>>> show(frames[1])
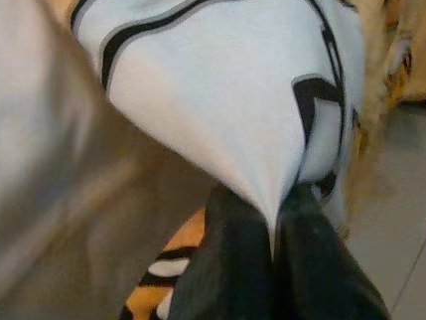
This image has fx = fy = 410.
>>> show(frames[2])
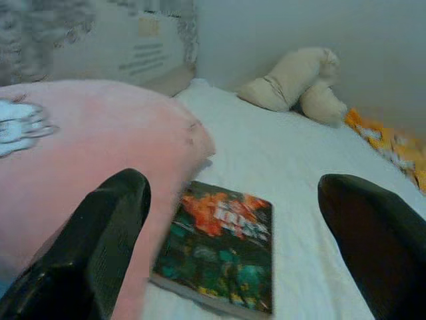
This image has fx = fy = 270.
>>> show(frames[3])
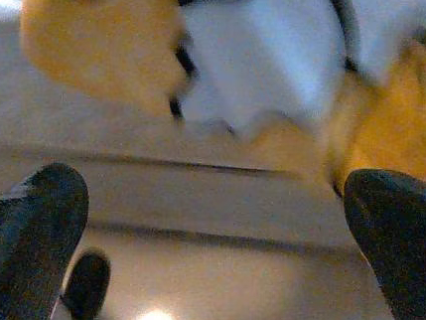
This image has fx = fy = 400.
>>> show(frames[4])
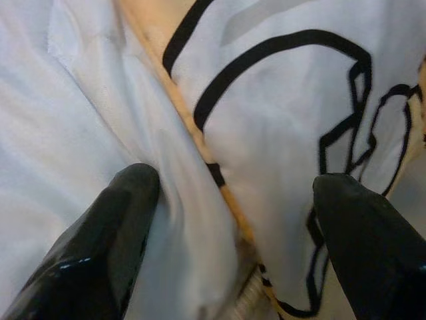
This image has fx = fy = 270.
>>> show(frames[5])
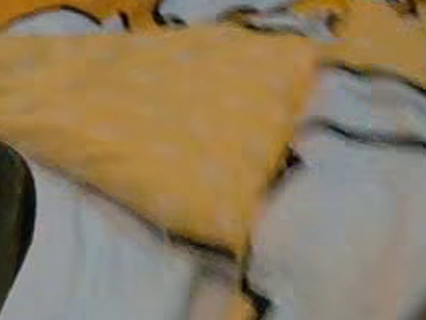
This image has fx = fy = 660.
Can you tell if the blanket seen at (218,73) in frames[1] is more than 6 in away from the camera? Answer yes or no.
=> no
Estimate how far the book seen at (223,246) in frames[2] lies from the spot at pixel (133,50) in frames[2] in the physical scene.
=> 21.6 in
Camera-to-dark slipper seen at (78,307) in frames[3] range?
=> 25.2 in
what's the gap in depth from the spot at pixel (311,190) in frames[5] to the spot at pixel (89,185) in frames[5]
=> 1.6 in
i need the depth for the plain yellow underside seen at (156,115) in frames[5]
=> 12.6 in
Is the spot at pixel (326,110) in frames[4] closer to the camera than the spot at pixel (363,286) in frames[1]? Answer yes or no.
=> no
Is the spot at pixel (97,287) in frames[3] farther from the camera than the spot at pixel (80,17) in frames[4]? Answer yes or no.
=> yes
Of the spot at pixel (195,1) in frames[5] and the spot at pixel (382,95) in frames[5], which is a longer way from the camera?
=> the spot at pixel (195,1) in frames[5]
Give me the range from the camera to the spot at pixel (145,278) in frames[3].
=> 27.0 in
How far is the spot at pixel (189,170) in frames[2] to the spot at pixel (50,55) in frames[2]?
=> 10.7 in
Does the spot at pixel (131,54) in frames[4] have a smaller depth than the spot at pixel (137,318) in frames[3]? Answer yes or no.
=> yes
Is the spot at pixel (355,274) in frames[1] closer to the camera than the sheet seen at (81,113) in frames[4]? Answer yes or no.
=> yes
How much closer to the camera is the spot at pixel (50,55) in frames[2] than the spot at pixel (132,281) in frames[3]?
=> 11.3 in
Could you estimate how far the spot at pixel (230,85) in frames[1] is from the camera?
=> 3.7 in
